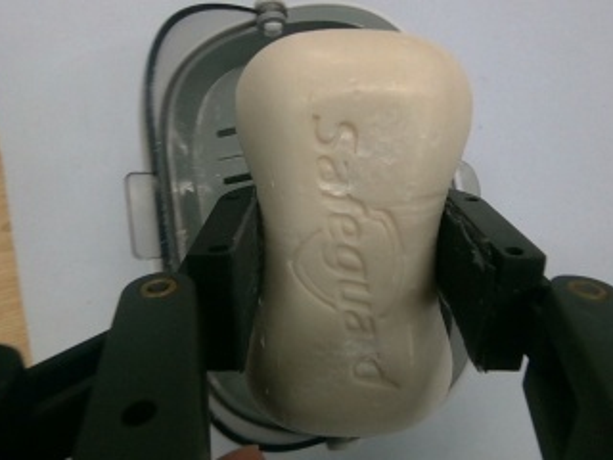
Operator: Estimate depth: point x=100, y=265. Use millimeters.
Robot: about 153mm
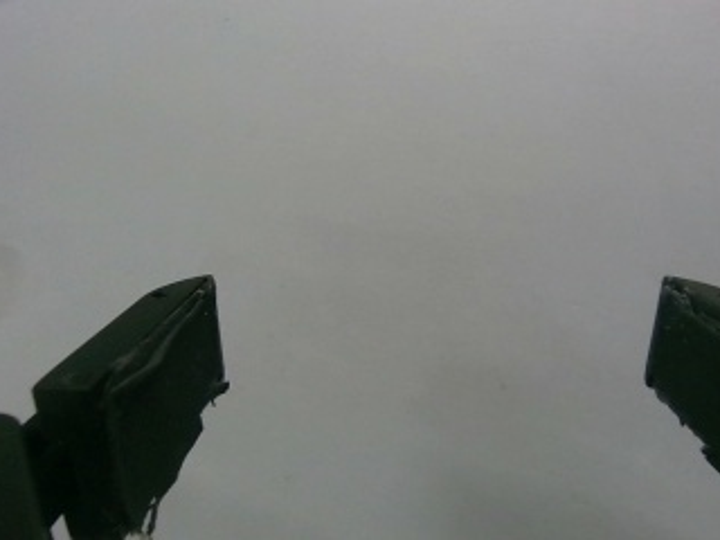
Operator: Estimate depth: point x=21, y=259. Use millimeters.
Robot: about 219mm
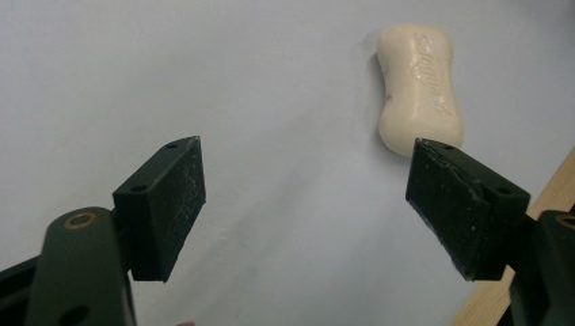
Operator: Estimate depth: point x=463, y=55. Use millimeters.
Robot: about 228mm
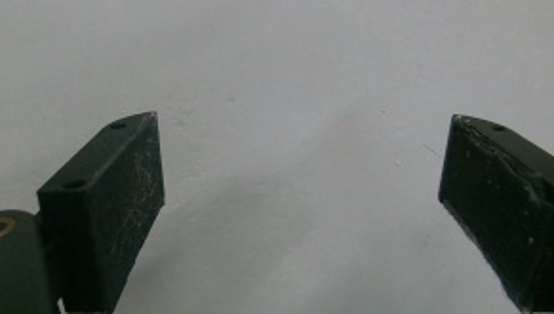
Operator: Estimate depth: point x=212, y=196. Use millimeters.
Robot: about 129mm
